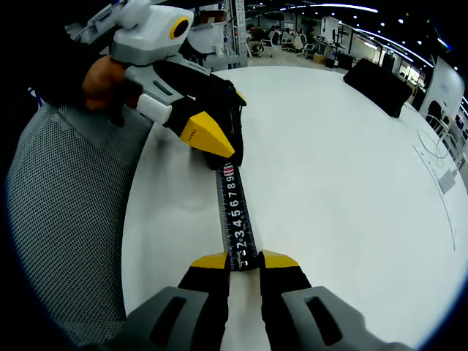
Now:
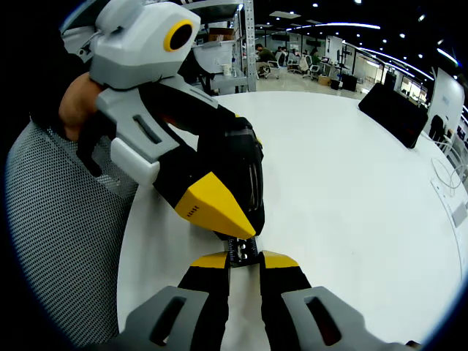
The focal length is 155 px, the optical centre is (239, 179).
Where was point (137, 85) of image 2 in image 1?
[152, 62]
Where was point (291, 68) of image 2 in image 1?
[285, 46]
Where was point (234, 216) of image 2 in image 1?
[219, 137]
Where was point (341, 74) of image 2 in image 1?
[336, 53]
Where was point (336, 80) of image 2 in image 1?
[332, 58]
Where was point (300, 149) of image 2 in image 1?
[281, 109]
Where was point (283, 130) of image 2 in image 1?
[268, 96]
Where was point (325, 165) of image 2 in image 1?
[303, 120]
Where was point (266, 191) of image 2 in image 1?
[251, 138]
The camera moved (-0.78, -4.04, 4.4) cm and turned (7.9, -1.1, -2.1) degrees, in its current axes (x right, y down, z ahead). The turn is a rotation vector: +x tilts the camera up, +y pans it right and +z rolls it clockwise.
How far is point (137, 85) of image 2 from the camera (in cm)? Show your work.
In image 1: (152, 62)
Lens distortion: too large to triangulate
Depth ≈ 8.1 cm
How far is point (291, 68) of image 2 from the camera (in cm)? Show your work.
In image 1: (285, 46)
Lens distortion: too large to triangulate
Depth ≈ 360.0 cm
